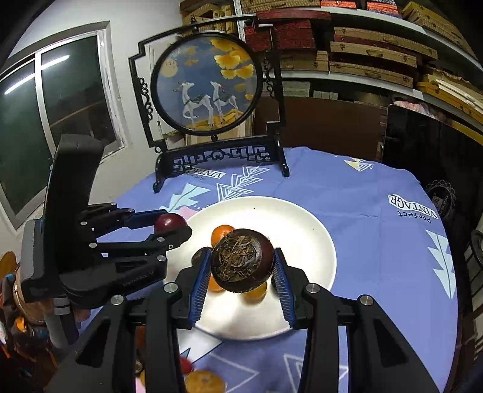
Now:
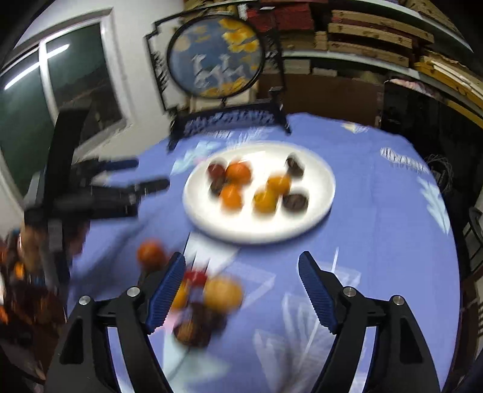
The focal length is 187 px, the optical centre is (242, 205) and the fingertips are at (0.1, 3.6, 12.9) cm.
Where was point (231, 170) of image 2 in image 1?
[216, 237]
